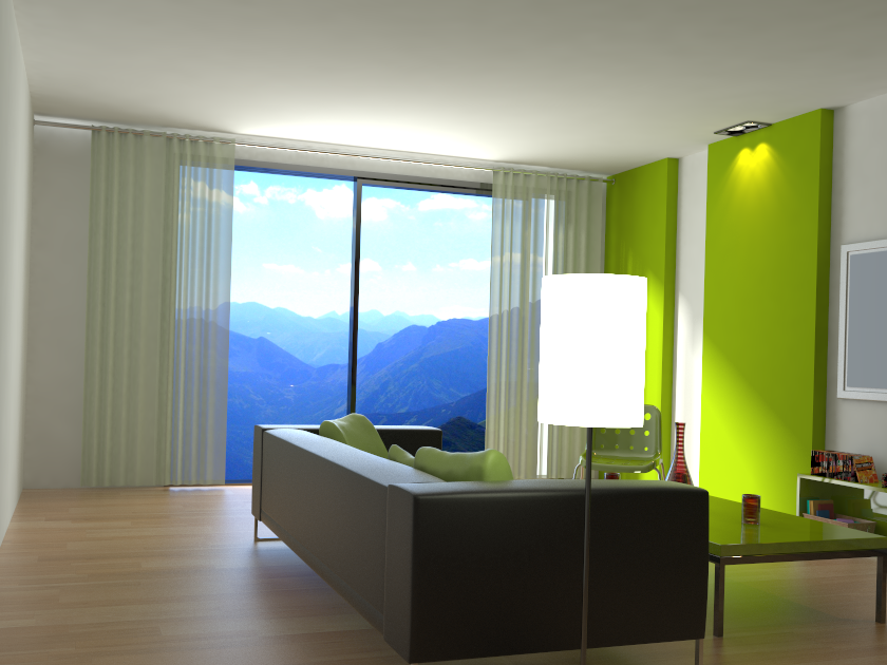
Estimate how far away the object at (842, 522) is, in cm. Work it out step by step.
Opposite edges: (801, 514), (875, 529)
Physical span ≈ 44.5 cm
Span in the image = √((875 − 801)² + (529 − 514)²) = 76 px
Focal length ≈ 940 px
Distance = focal length × physical span / span in the image = 940 × 44.5 / 76 = 550.4 cm
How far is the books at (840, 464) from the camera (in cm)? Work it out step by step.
Opposite edges: (810, 462), (875, 471)
Physical span ≈ 38.0 cm
Span in the image = √((875 − 810)² + (471 − 462)²) = 66 px
Distance = focal length × physical span / span in the image = 940 × 38.0 / 66 = 541.2 cm
